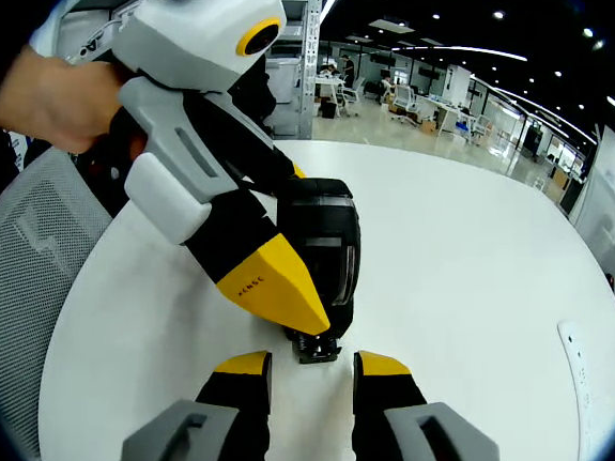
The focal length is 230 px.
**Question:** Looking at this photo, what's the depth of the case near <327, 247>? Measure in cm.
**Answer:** 10.0 centimeters

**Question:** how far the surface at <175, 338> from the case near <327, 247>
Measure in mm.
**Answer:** 127 millimeters

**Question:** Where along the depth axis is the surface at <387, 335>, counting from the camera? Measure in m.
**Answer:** 0.141 meters

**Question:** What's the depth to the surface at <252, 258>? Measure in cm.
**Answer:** 7.3 centimeters

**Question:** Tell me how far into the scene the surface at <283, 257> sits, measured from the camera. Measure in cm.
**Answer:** 8.0 centimeters

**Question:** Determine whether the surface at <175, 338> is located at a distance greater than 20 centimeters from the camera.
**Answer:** No

